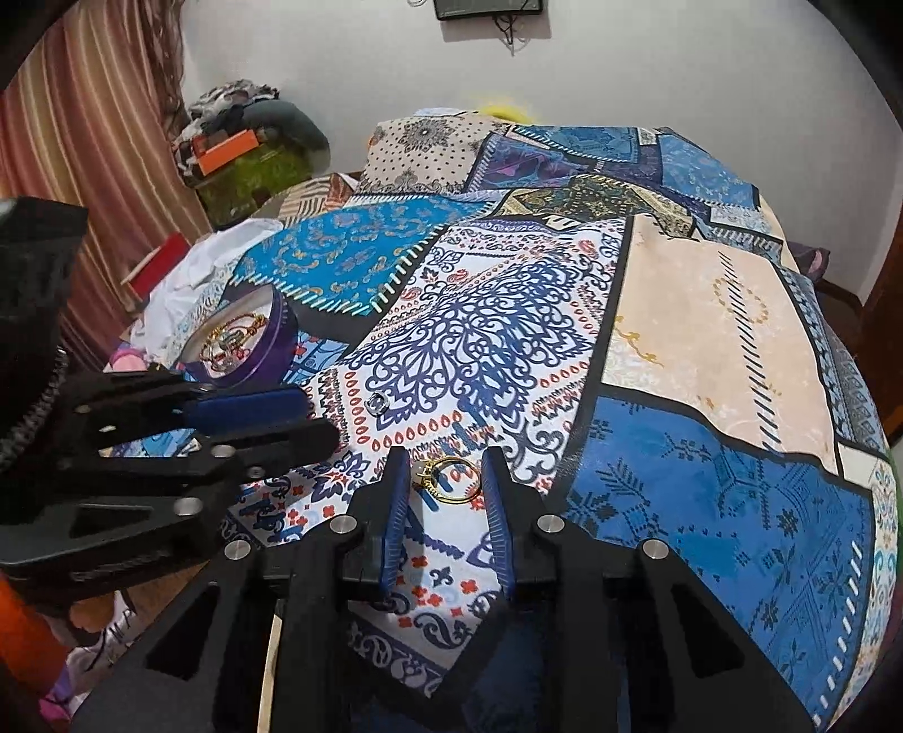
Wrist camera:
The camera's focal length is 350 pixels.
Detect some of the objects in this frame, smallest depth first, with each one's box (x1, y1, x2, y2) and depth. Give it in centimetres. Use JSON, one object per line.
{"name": "silver ring", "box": [365, 391, 389, 417], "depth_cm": 15.4}
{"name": "patchwork bedspread", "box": [223, 113, 898, 730], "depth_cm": 16.9}
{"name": "purple jewelry box", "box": [179, 285, 298, 389], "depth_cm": 21.2}
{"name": "white cloth", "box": [130, 219, 283, 361], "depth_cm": 63.3}
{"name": "red box", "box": [121, 233, 190, 301], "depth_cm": 86.1}
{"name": "pile of clothes", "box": [173, 80, 328, 187], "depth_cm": 99.3}
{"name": "orange box", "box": [198, 130, 259, 175], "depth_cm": 104.4}
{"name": "yellow object", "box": [479, 104, 533, 125], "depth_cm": 108.5}

